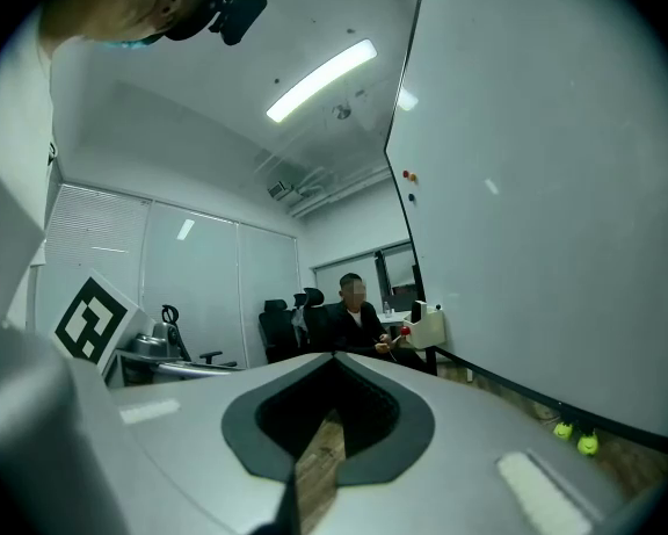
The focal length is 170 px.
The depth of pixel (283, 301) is 2.6m.
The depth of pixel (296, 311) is 2.5m.
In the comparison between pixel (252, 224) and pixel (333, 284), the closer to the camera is pixel (252, 224).
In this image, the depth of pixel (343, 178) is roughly 2.9m.
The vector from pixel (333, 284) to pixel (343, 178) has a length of 1.9m.
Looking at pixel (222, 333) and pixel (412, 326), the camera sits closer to pixel (412, 326).
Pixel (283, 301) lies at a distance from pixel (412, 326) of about 2.4m.
